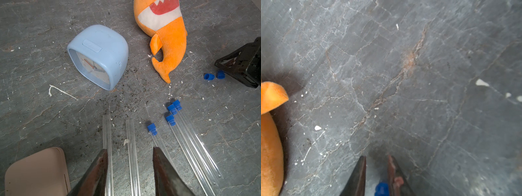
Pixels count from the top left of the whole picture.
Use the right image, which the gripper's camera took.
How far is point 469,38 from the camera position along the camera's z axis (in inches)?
3.83

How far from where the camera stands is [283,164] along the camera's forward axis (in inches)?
4.49

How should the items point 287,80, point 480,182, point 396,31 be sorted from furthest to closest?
point 287,80, point 396,31, point 480,182

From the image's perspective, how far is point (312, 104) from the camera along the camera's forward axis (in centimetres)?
12.1

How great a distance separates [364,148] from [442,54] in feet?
0.348

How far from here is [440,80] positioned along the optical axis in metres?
0.098

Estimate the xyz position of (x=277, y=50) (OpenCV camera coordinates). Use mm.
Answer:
(-172, -67, 145)

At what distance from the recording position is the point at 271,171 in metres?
0.097

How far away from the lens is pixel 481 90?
0.092 m

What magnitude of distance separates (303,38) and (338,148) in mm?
144

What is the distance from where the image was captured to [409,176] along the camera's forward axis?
70mm

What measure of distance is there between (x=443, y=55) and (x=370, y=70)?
0.220ft

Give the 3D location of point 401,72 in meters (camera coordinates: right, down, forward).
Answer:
(0.009, -0.022, 0.105)

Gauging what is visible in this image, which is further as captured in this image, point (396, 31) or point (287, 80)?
point (287, 80)

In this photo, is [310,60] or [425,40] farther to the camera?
[310,60]

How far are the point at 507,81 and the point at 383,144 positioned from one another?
0.104m

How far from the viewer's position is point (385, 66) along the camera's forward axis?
109mm
